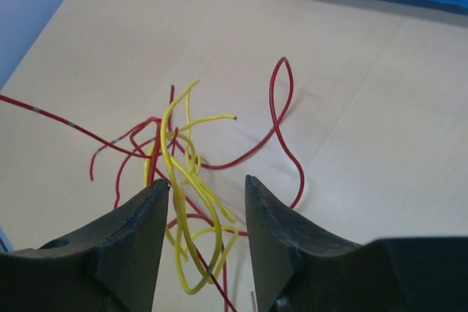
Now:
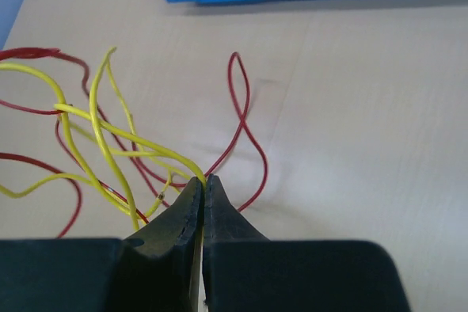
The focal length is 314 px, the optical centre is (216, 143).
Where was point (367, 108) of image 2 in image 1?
[436, 131]
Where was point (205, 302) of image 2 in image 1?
on the gripper
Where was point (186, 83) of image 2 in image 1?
[251, 59]
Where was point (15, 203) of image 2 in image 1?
[55, 131]
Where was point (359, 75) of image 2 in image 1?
[437, 95]
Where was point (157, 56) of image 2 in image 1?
[228, 25]
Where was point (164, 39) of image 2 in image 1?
[239, 10]
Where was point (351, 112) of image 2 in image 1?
[418, 130]
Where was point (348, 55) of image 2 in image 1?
[431, 72]
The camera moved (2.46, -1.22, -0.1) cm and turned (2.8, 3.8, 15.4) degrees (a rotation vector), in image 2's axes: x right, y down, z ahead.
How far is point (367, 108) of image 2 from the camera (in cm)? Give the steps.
Match in image 1: (436, 131)
Lens distortion: small
Without the rotation = (436, 131) rotated by (-2.8, -3.8, -15.4) degrees = (397, 94)
Disparity in x = 397 − 367 = 30 px
Pixels from centre = 397 − 216 = 181 px
Depth = (focal length × move right − pixels from centre × move ahead) / disparity = (314 × 2.46 − 181 × (-0.1)) / 30 = (772.44 − (-18.1)) / 30 = 790.54 / 30 = 26.4 cm
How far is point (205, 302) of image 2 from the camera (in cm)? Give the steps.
Match in image 1: it moves with the camera, so can't triangulate
Estimated depth ≈ 5.8 cm
